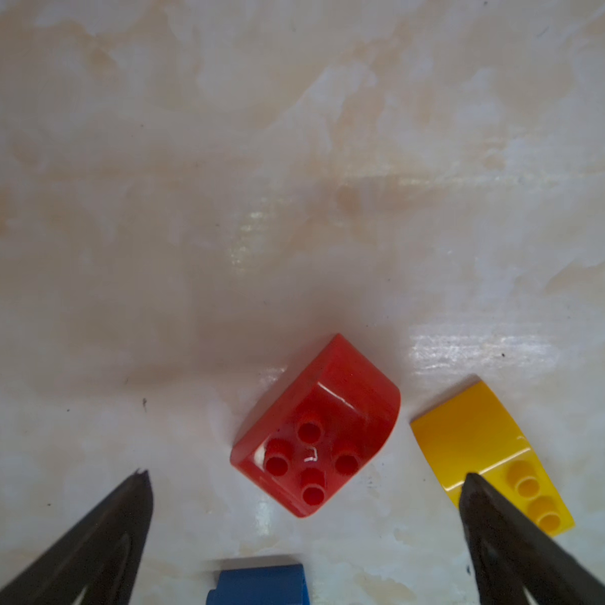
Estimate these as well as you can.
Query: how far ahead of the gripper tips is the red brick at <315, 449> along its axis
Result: 1.8 cm
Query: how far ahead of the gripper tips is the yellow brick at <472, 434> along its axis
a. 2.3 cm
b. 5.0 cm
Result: a
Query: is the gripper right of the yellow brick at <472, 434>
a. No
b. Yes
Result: a
